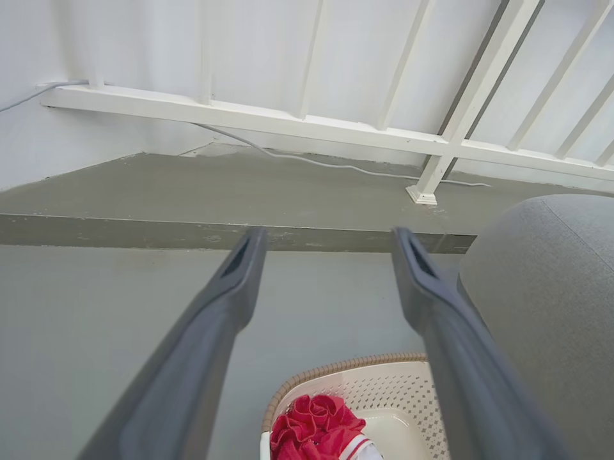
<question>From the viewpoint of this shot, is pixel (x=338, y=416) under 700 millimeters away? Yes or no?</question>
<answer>yes</answer>
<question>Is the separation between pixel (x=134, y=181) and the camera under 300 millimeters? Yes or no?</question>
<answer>no</answer>
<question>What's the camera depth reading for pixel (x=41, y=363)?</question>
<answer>It's 451 millimeters away.</answer>
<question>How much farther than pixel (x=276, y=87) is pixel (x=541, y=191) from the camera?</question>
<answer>Looks like 247 millimeters.</answer>
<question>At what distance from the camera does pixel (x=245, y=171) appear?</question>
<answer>797 millimeters from the camera.</answer>
